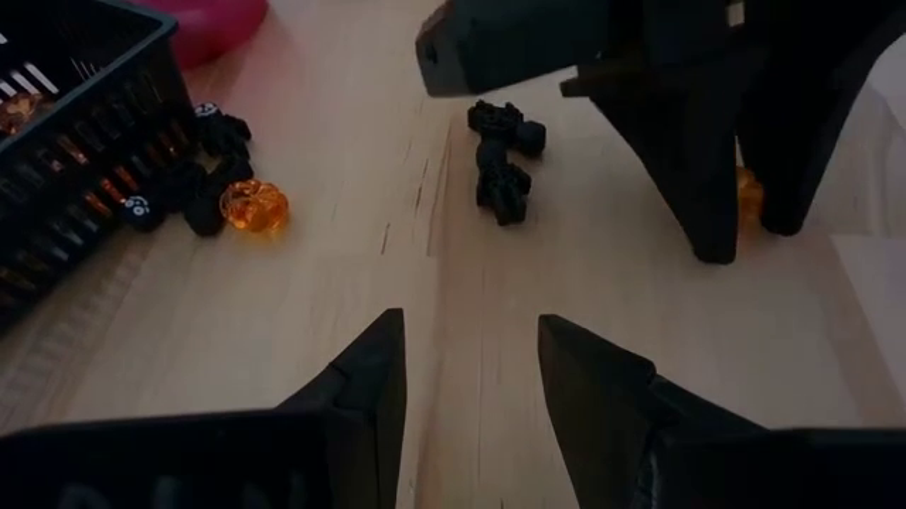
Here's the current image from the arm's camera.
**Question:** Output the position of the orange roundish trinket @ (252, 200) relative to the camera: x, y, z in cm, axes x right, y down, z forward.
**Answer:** [-7.6, -2.2, 17.1]

